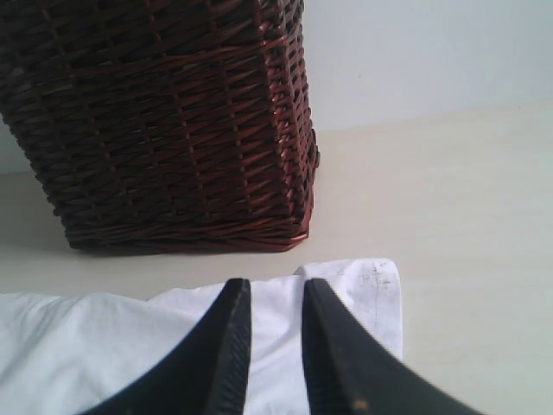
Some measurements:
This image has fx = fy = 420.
**how far to the basket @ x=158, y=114 from the fingertips**
Roughly 28.0 cm.

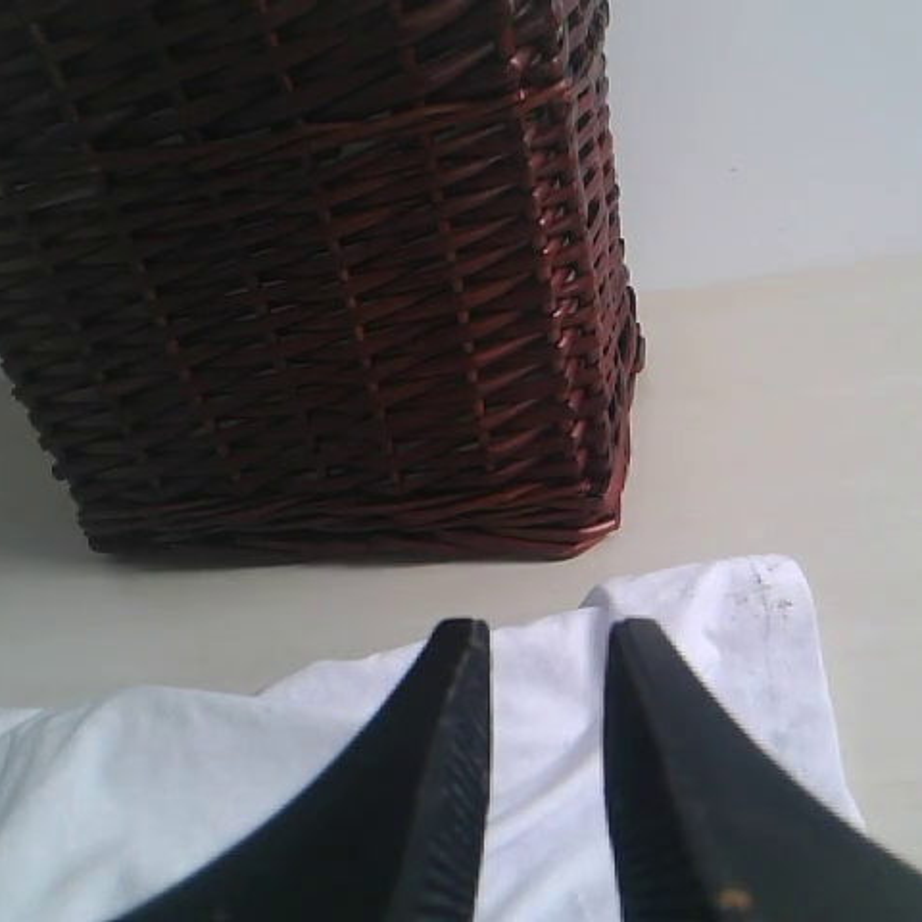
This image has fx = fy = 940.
**how far to the basket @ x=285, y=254 from the fingertips**
Roughly 28.7 cm.

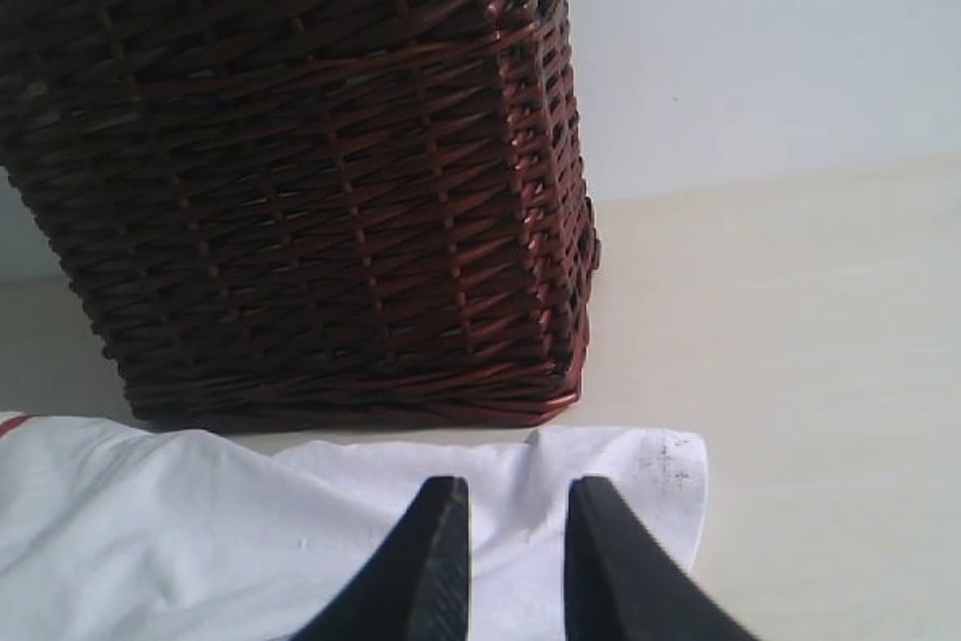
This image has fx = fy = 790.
**how far to the basket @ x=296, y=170 from the fingertips**
Roughly 28.7 cm.

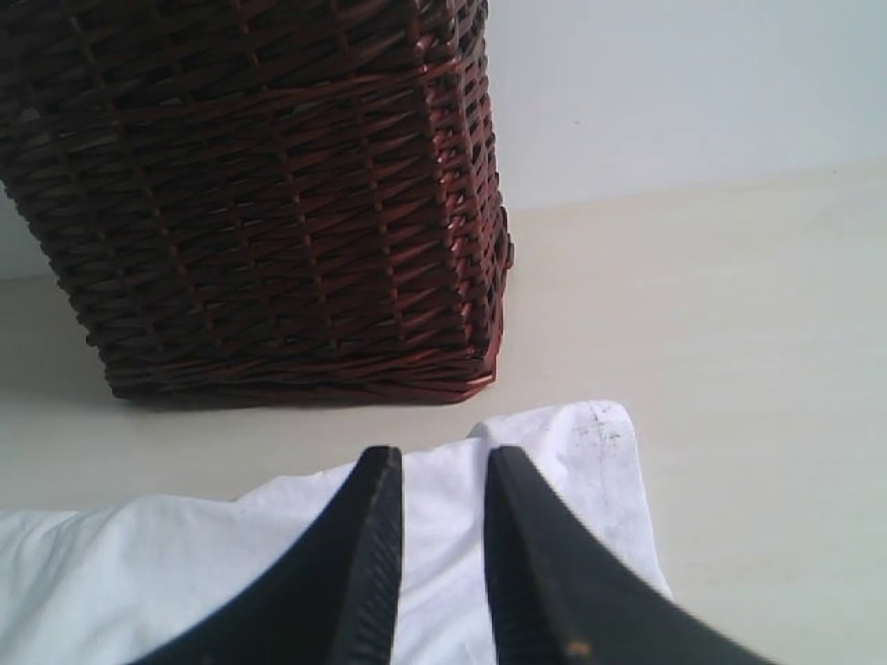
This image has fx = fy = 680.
**how far to the basket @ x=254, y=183 from the fingertips**
Roughly 28.7 cm.

